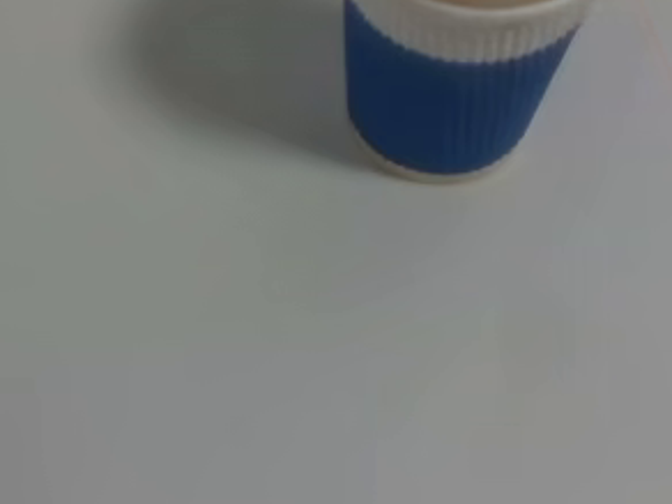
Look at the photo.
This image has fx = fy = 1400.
depth reading for the spot at column 420, row 109 (centimetres):
24.9
the spot at column 666, row 270 depth (centimetres):
26.4
the spot at column 420, row 109 to the spot at column 666, row 270 straight line (centimetres):
5.5
d(the spot at column 401, row 284, the spot at column 611, row 431) (centimetres):
4.4
camera range to the spot at column 401, row 284 (centimetres):
25.8
